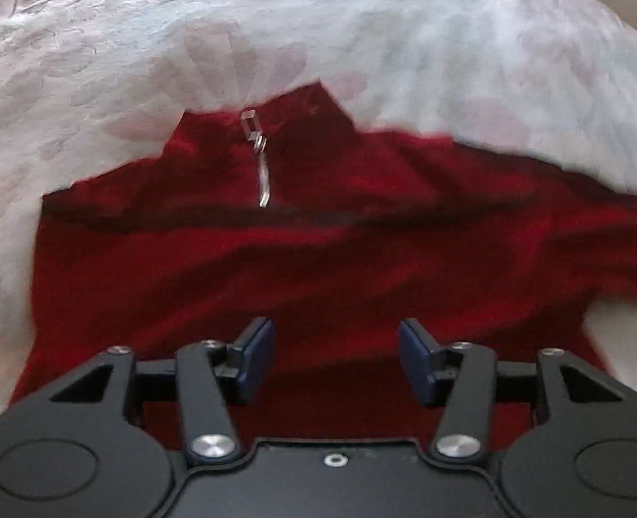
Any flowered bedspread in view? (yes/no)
Yes
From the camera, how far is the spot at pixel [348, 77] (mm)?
465 mm
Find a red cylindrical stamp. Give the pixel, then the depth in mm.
Not in this picture
